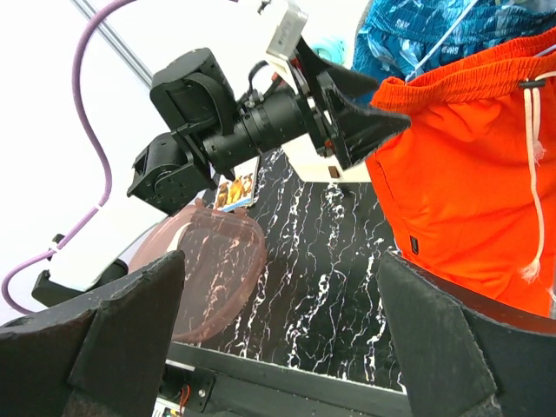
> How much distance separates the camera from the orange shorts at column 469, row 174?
About 47.0 centimetres
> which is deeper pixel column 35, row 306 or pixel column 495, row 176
Pixel column 35, row 306
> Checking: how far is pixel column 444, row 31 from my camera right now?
About 42.7 centimetres
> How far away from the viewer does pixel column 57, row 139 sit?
About 85.9 centimetres
